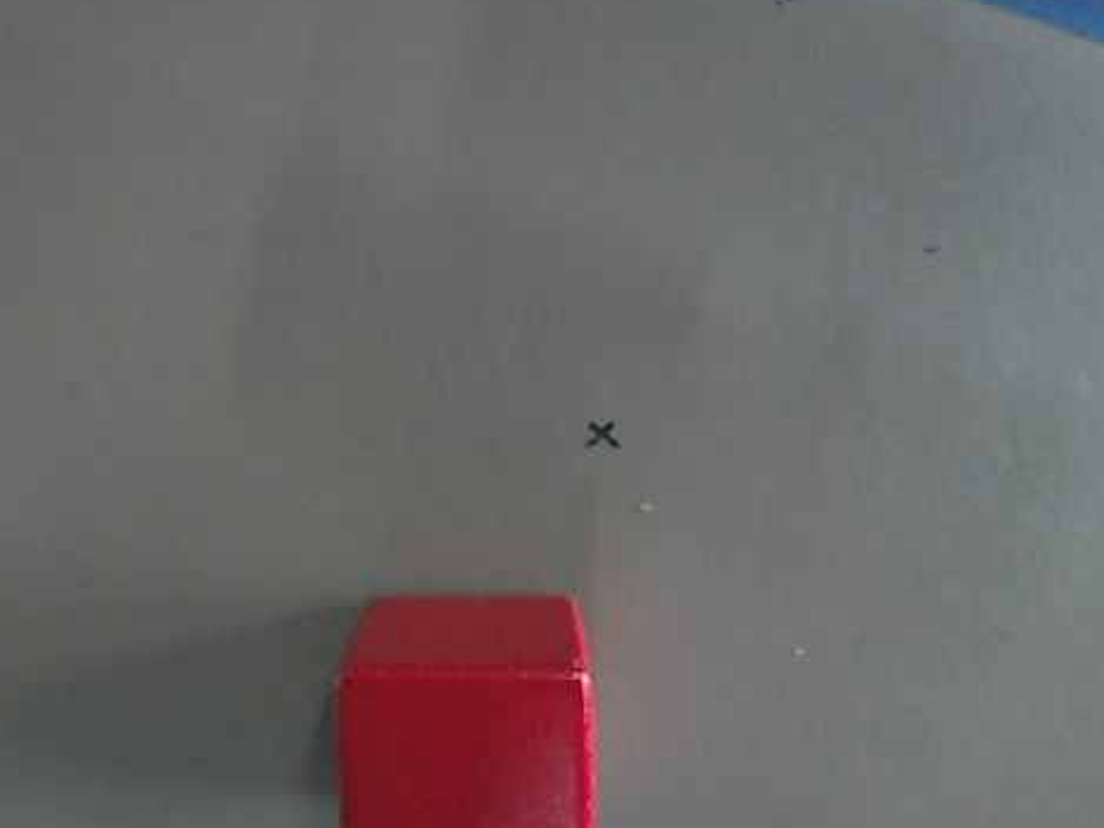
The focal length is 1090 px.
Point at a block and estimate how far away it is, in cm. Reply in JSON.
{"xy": [462, 692], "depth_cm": 20.9}
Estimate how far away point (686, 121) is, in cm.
24.7
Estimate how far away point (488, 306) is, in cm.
25.3
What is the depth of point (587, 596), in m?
0.258
